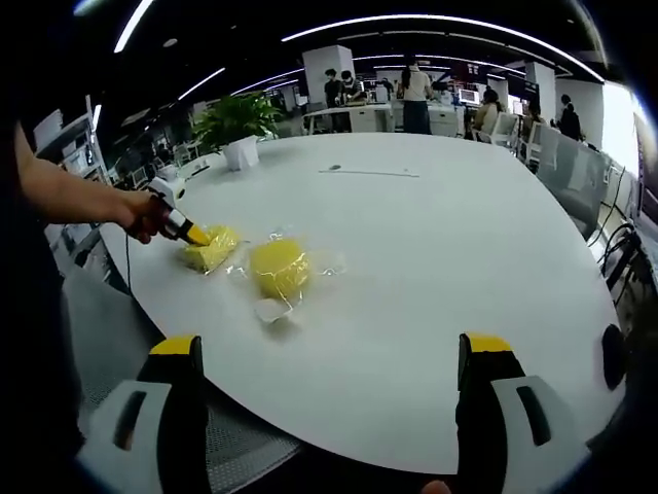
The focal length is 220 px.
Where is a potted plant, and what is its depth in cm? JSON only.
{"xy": [238, 124], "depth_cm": 69.6}
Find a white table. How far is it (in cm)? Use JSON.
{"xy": [442, 236], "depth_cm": 32.2}
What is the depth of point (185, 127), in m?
4.623
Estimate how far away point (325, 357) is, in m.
0.197
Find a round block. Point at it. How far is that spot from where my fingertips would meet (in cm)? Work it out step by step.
Where the fingertips would meet: at (348, 332), depth ≈ 12.8 cm
Round block: at (280, 269), depth ≈ 25.6 cm
Forward = object depth − fingertip depth = 25.6 − 12.8 = 12.8 cm
Right of the fingertips ≈ -7.2 cm
Down from the fingertips ≈ -2.5 cm
Total distance = √(forward² + right² + down²) = √(12.8² + (-7.2)² + (-2.5)²) = 14.9 cm
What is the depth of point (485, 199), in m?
0.406
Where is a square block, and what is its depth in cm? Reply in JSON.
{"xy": [214, 247], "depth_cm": 33.7}
